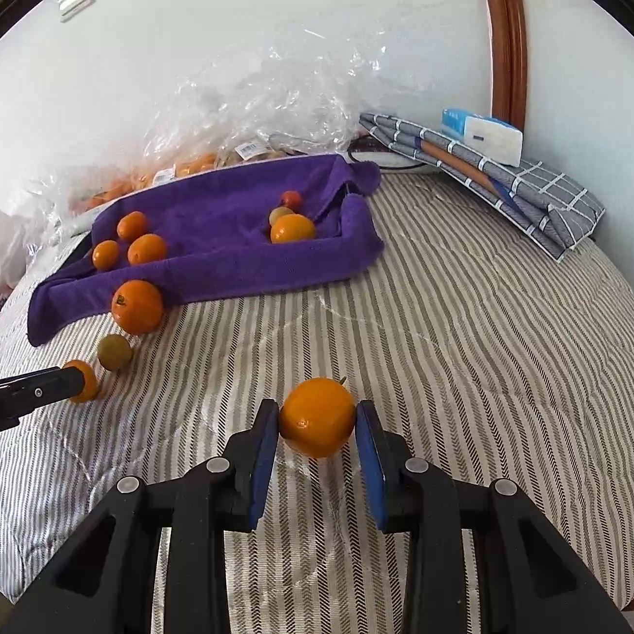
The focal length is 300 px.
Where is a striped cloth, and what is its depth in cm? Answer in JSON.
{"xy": [512, 364], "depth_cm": 15.7}
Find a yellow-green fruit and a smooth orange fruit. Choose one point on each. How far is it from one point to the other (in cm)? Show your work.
Yellow-green fruit: pixel (114, 353), depth: about 17.9 cm
Smooth orange fruit: pixel (317, 412), depth: about 11.0 cm
Gap across the image: about 14.5 cm
Depth gap = 17.9 - 11.0 = 6.9 cm
Total distance = sqrt(gap across the image^2 + depth gap^2) = sqrt(14.5^2 + 6.9^2) = 16.1 cm
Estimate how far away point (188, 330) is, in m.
0.205
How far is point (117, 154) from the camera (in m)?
0.421
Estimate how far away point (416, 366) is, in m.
0.167
